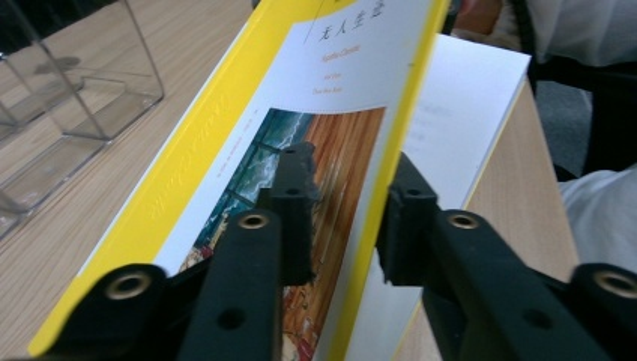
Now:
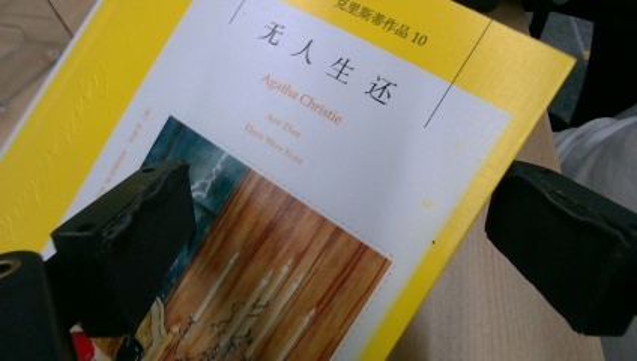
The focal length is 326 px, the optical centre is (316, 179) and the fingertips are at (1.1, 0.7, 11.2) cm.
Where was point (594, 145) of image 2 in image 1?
[598, 189]
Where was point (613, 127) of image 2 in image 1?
[614, 176]
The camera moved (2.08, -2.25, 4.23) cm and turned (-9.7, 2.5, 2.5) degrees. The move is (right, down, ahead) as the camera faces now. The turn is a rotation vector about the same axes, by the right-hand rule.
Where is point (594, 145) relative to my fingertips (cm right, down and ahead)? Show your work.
Same point in image 1: (598, 189)
Lens distortion: small
Without the rotation = (598, 189) rotated by (9.7, -2.5, -2.5) degrees = (576, 122)
Disparity in y = 122 - 145 = -23 px
Pixels from centre = 122 - 179 = -57 px
Depth = (focal length * move down - pixels from centre * move ahead) / disparity = (326 * (-2.25) - (-57) * 4.23) / (-23) = (-733.5 - (-241.11)) / (-23) = -492.39 / (-23) = 21.4 cm
Right of the camera ~ 18.4 cm
Down from the camera ~ -2.3 cm
Offset = (right, down, depth) - fingertips = (18.4, -2.3, 21.4) - (1.1, 0.7, 11.2) = (17.3, -3.0, 10.2) cm
Between the fingers? no
